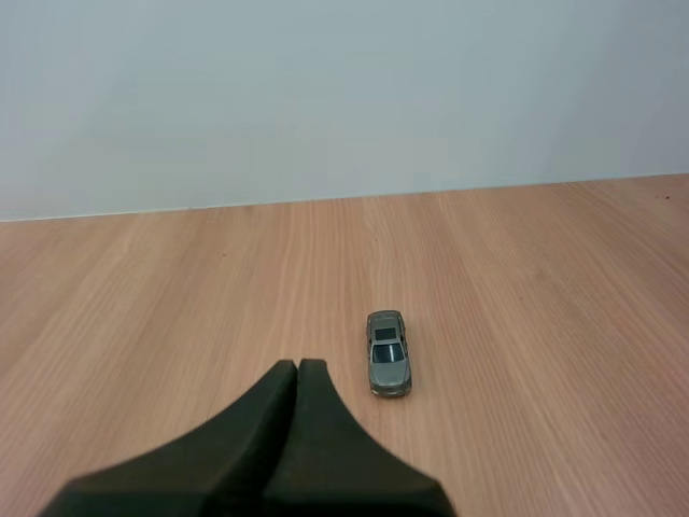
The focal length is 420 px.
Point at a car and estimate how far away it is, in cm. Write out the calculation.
Location: (389, 352)
Edge pixels: (367, 355), (407, 352)
Apparent size = √((407 - 367)² + (355 - 352)²) = 40 px
Physical size ≈ 2.6 cm
Distance = focal length × physical size / apparent size = 420 × 2.6 / 40 = 27.3 cm
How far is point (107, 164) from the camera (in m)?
0.46
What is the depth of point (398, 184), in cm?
48.3
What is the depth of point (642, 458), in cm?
22.0
